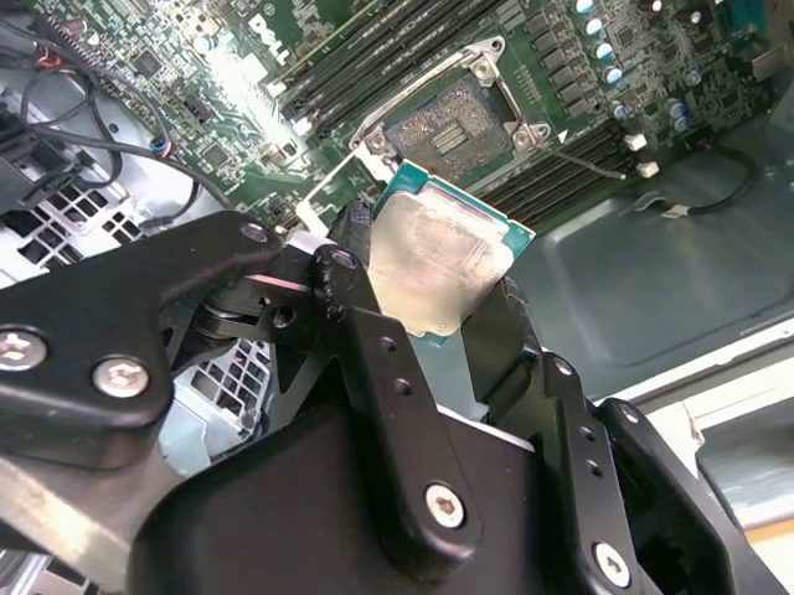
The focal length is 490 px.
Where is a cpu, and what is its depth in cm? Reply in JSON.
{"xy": [437, 254], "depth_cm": 14.3}
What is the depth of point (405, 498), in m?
0.060
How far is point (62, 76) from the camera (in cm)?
28.0
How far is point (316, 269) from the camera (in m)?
0.109
